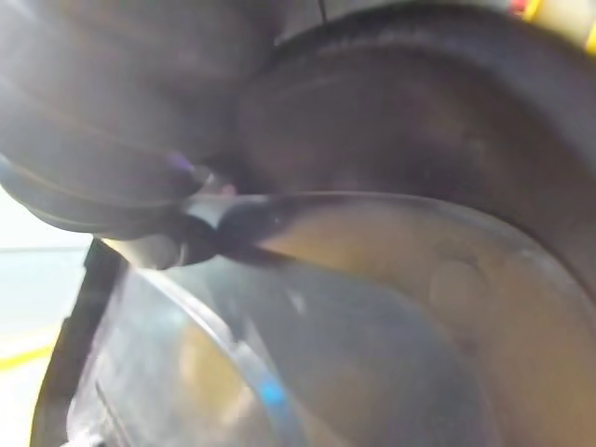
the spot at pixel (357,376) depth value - 3.0 inches.
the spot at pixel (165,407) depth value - 3.7 inches.
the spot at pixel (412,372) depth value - 3.0 inches.
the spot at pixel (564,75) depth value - 2.9 inches.
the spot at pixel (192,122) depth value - 2.0 inches.
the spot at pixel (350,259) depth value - 3.5 inches.
